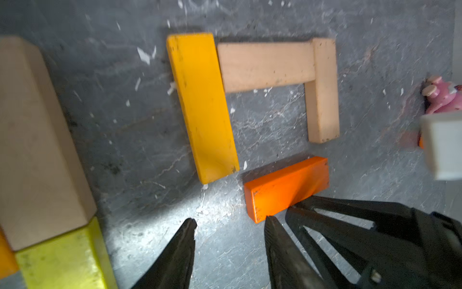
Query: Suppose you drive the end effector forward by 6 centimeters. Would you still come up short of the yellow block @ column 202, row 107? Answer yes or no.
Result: No.
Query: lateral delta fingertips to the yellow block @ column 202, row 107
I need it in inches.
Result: Left by 0.7 inches.
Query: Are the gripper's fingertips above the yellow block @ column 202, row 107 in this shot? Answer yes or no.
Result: No.
